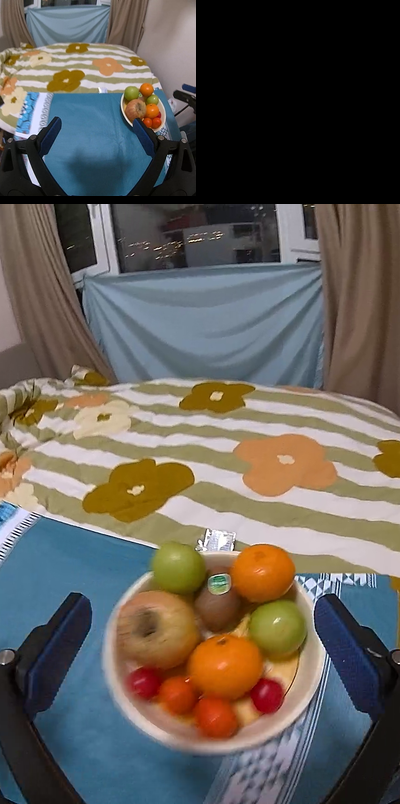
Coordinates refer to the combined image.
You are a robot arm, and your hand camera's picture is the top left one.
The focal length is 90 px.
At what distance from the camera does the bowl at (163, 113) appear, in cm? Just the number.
30.0
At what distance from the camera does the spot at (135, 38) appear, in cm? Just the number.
114.4
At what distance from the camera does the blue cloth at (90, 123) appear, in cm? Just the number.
28.9
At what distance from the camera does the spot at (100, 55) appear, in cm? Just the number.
90.2
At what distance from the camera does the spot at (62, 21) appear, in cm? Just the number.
94.5
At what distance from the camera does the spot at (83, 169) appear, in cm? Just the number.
19.9
